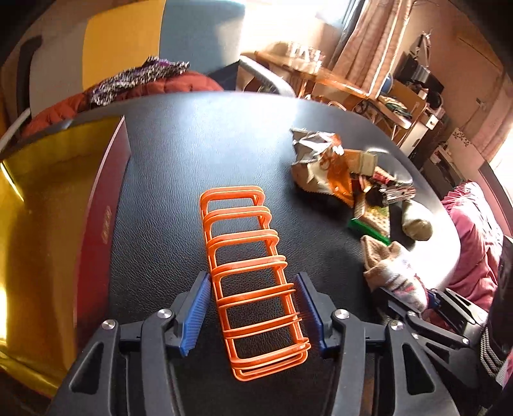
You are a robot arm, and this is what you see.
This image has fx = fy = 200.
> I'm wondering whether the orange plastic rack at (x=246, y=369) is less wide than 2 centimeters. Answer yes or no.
no
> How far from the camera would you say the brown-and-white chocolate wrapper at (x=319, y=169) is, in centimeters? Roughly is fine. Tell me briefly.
22 centimeters.
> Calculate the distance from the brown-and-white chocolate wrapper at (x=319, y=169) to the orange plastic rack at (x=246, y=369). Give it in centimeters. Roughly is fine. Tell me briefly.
roughly 21 centimeters
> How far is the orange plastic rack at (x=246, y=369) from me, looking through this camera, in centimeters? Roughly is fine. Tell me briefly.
The orange plastic rack at (x=246, y=369) sits about 9 centimeters away.
